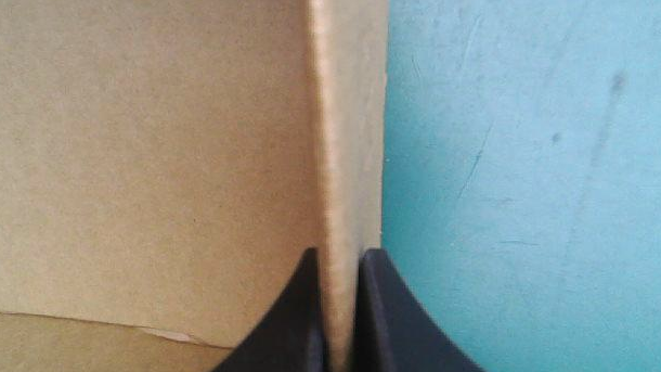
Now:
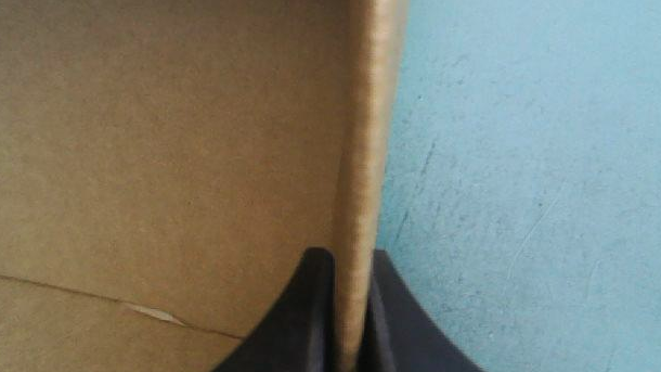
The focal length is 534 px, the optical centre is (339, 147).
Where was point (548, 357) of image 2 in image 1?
[414, 144]
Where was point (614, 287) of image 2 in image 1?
[495, 50]
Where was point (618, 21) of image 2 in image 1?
out of view
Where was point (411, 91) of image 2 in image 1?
out of view
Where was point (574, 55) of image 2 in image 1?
out of view
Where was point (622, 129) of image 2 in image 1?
out of view
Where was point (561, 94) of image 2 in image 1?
out of view
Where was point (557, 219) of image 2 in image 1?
out of view
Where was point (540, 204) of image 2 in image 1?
out of view
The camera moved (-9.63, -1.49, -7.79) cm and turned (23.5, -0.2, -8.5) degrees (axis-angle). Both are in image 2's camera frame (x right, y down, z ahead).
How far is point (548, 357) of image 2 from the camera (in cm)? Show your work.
In image 1: (414, 144)
Lens distortion: small
Without the rotation = (414, 144) rotated by (-23.5, 0.2, 8.5) degrees = (405, 388)
Disparity in x = 405 − 548 = -143 px
Pixels from centre = 405 − 339 = 66 px
Depth = (focal length × move right − pixels from centre × move ahead) ÷ disparity = (534 × (-9.63) − 66 × (-7.79)) ÷ (-143) = (-5142.42 − (-514.14)) ÷ (-143) = -4628.28 ÷ (-143) = 32.4 cm
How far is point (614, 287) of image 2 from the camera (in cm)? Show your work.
In image 1: (495, 50)
Lens distortion: small
Without the rotation = (495, 50) rotated by (-23.5, 0.2, 8.5) degrees = (496, 297)
Disparity in x = 496 − 614 = -118 px
Pixels from centre = 496 − 339 = 157 px
Depth = (focal length × move right − pixels from centre × move ahead) ÷ disparity = (534 × (-9.63) − 157 × (-7.79)) ÷ (-118) = (-5142.42 − (-1223.03)) ÷ (-118) = -3919.39 ÷ (-118) = 33.2 cm
